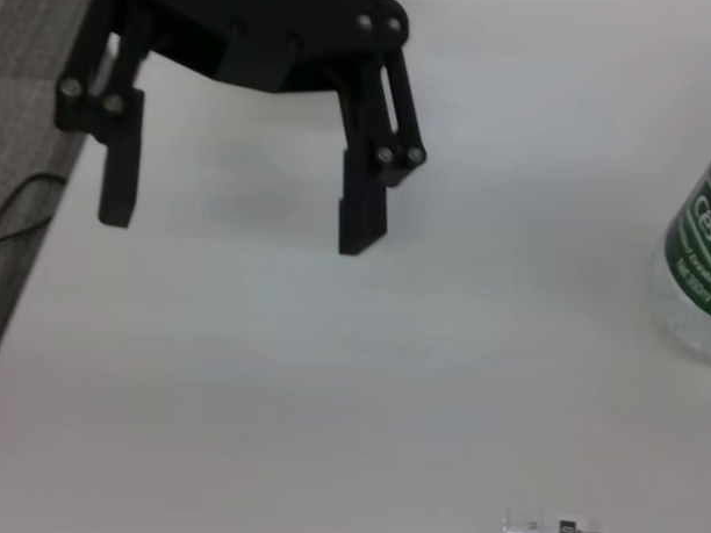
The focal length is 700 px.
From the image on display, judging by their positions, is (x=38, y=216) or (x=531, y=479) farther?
(x=38, y=216)

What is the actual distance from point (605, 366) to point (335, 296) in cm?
10.3

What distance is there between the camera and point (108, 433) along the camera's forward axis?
0.797 feet

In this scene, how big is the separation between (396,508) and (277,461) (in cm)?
4.3

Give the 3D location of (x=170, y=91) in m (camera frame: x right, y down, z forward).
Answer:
(-0.087, -0.083, 0.334)

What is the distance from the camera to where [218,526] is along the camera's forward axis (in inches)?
8.90

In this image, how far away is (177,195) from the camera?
0.986ft

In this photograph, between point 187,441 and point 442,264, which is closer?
point 187,441

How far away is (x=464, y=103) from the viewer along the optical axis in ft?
1.089

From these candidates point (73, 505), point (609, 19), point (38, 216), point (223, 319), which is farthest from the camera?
point (38, 216)

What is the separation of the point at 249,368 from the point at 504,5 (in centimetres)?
24.0

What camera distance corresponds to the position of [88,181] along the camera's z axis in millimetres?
306

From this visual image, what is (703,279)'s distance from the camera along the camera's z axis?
0.231 m

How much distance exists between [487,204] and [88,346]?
16.8 centimetres

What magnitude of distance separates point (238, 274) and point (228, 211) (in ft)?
0.106

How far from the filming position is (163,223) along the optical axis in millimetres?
292

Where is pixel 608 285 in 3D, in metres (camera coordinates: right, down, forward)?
(0.099, 0.007, 0.276)

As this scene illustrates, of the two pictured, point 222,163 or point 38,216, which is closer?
point 222,163

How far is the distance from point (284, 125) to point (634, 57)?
0.178m

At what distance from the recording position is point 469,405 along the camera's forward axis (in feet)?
0.814

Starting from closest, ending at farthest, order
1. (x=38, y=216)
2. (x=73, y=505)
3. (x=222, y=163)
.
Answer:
(x=73, y=505) < (x=222, y=163) < (x=38, y=216)

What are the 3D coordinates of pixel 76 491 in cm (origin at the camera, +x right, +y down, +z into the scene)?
(-9.1, 7.4, 23.2)

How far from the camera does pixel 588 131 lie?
322 millimetres
